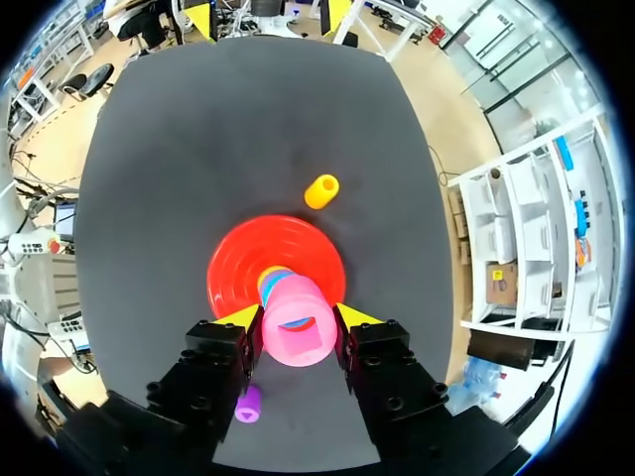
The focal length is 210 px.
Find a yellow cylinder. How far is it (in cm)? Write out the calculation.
Location: (322, 190)
Endpoints: (313, 182), (331, 201)
Apparent size = sqrt((331 - 313)^2 + (201 - 182)^2) = 26 px
True size: about 3.0 cm
Depth = focal length * true size / apparent size = 210 * 3.0 / 26 = 24.2 cm
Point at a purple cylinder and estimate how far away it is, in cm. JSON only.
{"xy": [248, 401], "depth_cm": 19.4}
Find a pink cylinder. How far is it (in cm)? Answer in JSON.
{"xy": [310, 337], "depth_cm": 8.3}
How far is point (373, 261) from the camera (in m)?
0.29
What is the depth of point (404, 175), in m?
0.33
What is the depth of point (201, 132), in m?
0.26
